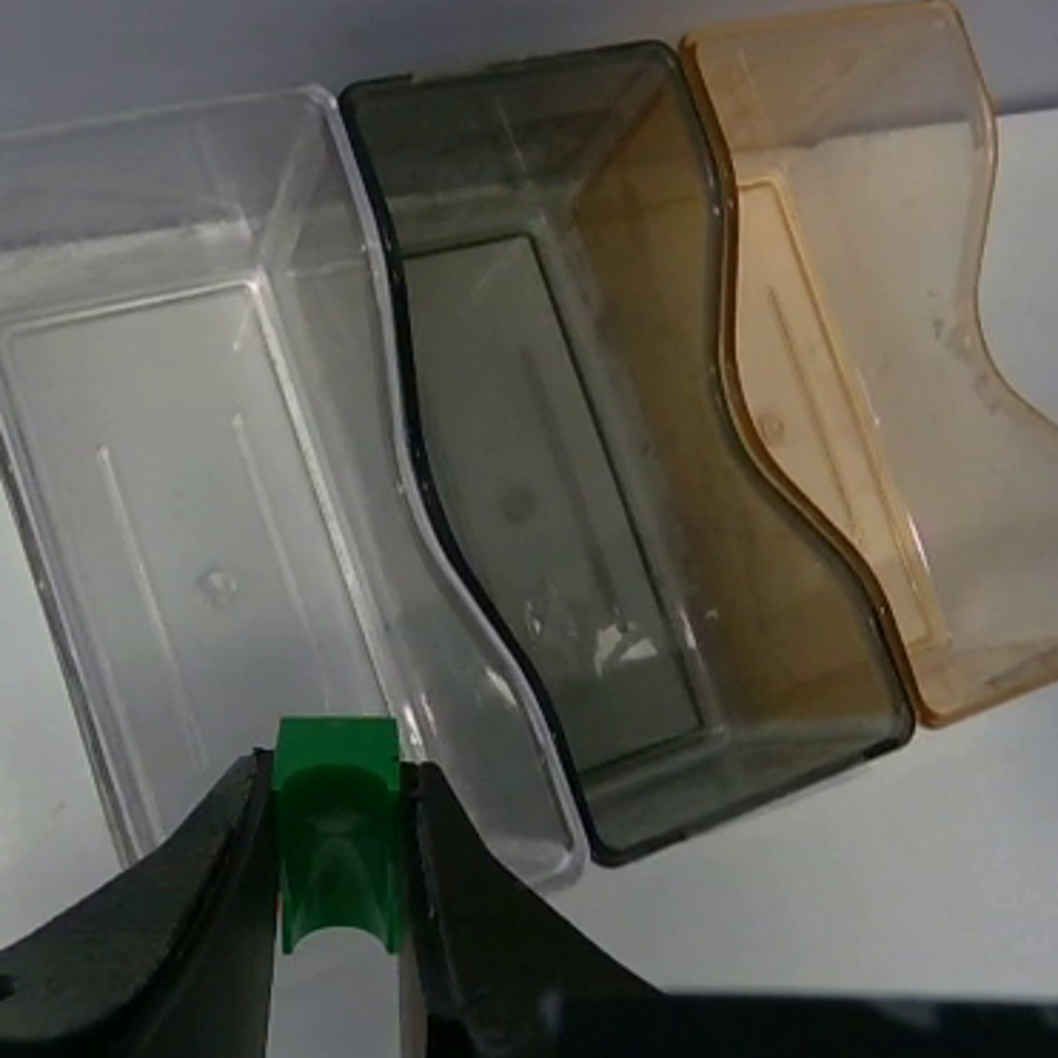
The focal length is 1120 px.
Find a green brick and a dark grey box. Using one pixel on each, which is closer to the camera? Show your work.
Green brick: at (335, 856), depth ≈ 13.4 cm
Dark grey box: at (560, 469), depth ≈ 28.8 cm
Comparison: 13.4 < 28.8
Closer to the camera: green brick
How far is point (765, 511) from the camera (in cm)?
25.5
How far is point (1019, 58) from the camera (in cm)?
31.9
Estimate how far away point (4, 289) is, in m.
0.25
